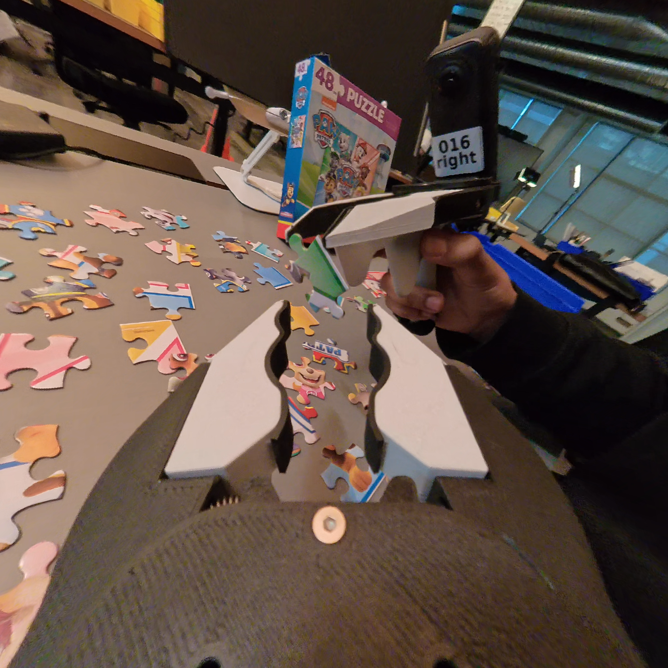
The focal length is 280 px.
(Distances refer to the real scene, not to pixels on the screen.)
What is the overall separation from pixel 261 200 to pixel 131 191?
21.0 cm

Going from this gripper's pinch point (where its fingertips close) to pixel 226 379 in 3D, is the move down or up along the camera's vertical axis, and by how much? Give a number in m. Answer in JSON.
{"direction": "down", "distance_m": 0.029}

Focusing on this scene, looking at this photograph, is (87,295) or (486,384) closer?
(87,295)

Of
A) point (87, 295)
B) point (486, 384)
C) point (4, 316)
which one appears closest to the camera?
point (4, 316)

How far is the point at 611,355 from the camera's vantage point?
0.257 metres

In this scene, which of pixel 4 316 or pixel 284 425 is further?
pixel 4 316

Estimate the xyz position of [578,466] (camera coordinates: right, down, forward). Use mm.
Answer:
(242, 131, 278)

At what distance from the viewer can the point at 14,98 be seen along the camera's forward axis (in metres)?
0.384

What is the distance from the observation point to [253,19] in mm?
331

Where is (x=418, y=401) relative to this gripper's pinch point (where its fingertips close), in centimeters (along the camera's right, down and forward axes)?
(2.4, 3.4, -7.3)

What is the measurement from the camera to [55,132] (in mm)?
306

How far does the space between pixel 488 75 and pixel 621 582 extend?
0.332m

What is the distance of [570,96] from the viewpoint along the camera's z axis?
4.824m

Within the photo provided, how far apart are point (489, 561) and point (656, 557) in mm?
243

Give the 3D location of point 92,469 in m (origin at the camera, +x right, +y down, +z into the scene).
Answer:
(-0.120, 0.067, 0.139)

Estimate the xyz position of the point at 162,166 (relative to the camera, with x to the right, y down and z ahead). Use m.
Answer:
(-0.267, -0.261, 0.437)

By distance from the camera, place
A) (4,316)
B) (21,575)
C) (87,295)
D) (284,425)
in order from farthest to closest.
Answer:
1. (87,295)
2. (4,316)
3. (21,575)
4. (284,425)

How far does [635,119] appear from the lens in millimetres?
4336

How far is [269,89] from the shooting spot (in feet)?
1.205

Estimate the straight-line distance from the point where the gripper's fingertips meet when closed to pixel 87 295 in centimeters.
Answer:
19.1

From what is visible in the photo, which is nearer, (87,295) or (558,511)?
(558,511)

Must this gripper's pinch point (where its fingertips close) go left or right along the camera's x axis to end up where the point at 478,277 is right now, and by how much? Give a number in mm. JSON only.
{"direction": "right", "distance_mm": 111}

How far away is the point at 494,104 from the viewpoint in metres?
0.191

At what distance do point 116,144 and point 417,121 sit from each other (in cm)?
52.5

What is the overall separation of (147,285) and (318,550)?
0.264 m

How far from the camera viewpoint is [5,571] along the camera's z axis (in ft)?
0.349

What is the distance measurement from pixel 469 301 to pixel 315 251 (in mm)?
153
